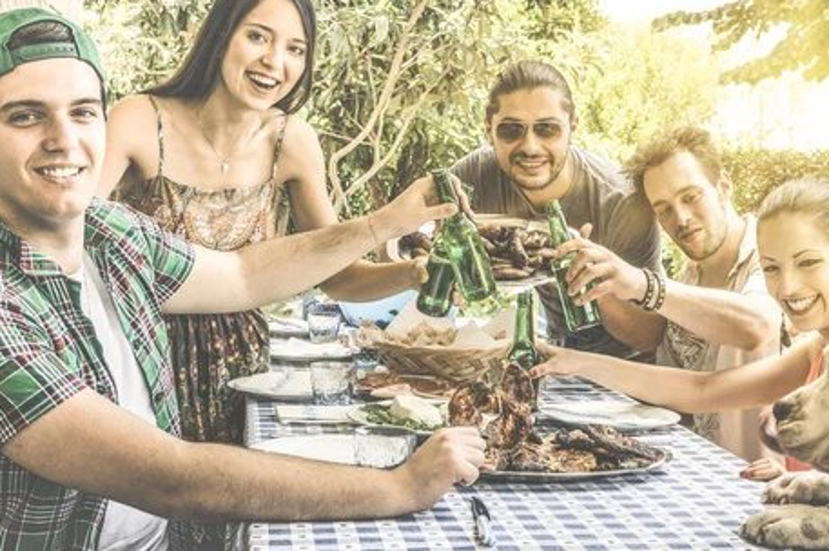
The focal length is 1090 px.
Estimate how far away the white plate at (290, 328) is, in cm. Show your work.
Edge pixels: (268, 327), (308, 327)
True span ≈ 12.6 cm
Span in the image = 308 − 268 = 40 px
Distance from the camera = focal length × true span ÷ span in the image = 1090 × 12.6 ÷ 40 = 343.4 cm
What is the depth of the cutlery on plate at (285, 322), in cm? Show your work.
Edge pixels: (268, 319), (306, 323)
True span ≈ 12.8 cm
Span in the image = √((306 − 268)² + (323 − 319)²) = 38 px
Distance from the camera = focal length × true span ÷ span in the image = 1090 × 12.8 ÷ 38 = 367.2 cm
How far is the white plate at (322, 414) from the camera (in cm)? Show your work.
Edge pixels: (274, 414), (352, 414)
True span ≈ 14.8 cm
Span in the image = 352 − 274 = 78 px
Distance from the camera = focal length × true span ÷ span in the image = 1090 × 14.8 ÷ 78 = 206.8 cm
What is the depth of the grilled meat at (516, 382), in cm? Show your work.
Edge pixels: (506, 364), (533, 408)
True span ≈ 8.9 cm
Span in the image = √((533 − 506)² + (408 − 364)²) = 52 px
Distance from the camera = focal length × true span ÷ span in the image = 1090 × 8.9 ÷ 52 = 186.6 cm
